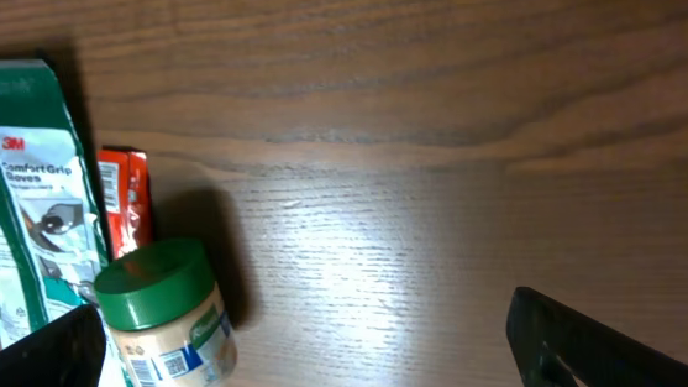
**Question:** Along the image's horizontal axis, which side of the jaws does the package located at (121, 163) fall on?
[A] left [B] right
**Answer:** [A] left

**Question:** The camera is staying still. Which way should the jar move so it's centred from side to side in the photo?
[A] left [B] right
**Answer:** [B] right

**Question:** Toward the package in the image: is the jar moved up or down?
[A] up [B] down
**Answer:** [A] up

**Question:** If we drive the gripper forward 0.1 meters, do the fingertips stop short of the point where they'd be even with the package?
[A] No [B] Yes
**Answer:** [B] Yes

